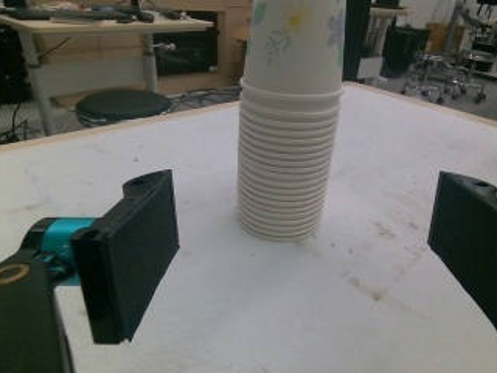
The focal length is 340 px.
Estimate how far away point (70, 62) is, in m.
1.59
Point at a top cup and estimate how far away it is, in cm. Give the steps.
Pixel: (294, 50)
Edge pixels: (248, 44), (341, 48)
Size in the image = sqrt((341 - 248)^2 + (48 - 44)^2) = 93 px
Actual size: about 5.8 cm
Distance = focal length * actual size / size in the image = 340 * 5.8 / 93 = 21.2 cm
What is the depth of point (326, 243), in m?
0.27
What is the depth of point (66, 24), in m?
1.21
